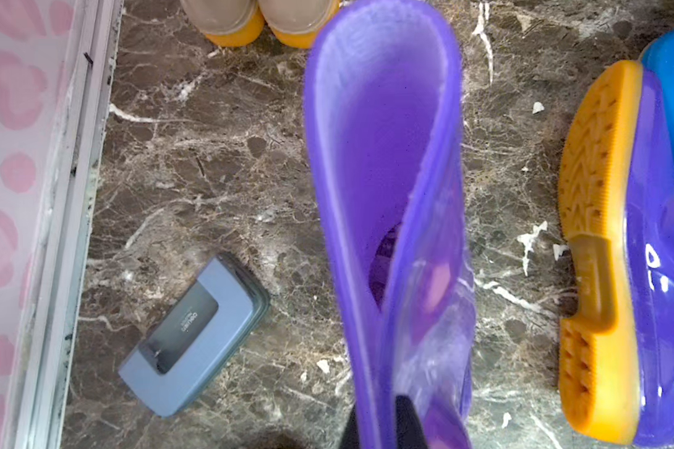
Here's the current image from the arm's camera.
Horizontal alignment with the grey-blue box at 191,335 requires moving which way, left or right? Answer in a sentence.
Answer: The grey-blue box at 191,335 lies to the gripper's left.
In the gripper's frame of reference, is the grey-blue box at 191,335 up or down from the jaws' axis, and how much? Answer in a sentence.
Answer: Move 144 mm down.
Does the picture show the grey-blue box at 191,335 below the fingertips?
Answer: No.
